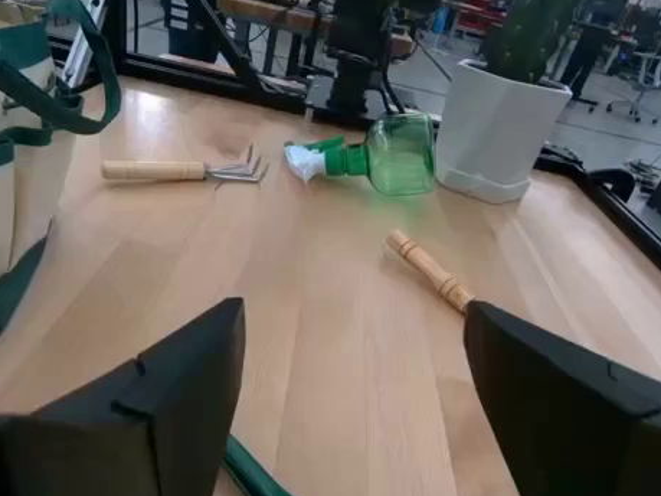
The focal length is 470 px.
From the camera, how far is the spot at pixel (318,195)? Use a full sentence.
Answer: By my estimate, the spot at pixel (318,195) is 48.6 centimeters from the camera.
Roughly how far is the spot at pixel (595,42) from the spot at pixel (552,110) in the actual scene? Use a full sentence.
Answer: The distance separating the spot at pixel (595,42) and the spot at pixel (552,110) is roughly 427.4 centimeters.
Using depth, how far is the spot at pixel (22,170) from the spot at pixel (318,195)? Use a full sentence.
Answer: Between the spot at pixel (22,170) and the spot at pixel (318,195), the distance is 28.8 centimeters.
Distance of the spot at pixel (229,258) relative to the spot at pixel (41,368)? Use a full sentence.
Answer: Going straight from the spot at pixel (41,368) to the spot at pixel (229,258) covers 15.1 centimeters.
Could you estimate how far the spot at pixel (41,368) is from the camera? Use a full sentence.
Answer: Looking through the camera, the spot at pixel (41,368) is about 23.9 centimeters away.
What distance is the spot at pixel (552,110) from the camera at? Use a full sentence.
Answer: From the viewpoint of this photo, the spot at pixel (552,110) is 51.8 centimeters away.
What's nearer the camera in this picture, the spot at pixel (595,42) or the spot at pixel (22,170)? Use a full sentence.
Answer: Checking the spot at pixel (595,42) against the spot at pixel (22,170), the one with less depth is the spot at pixel (22,170).
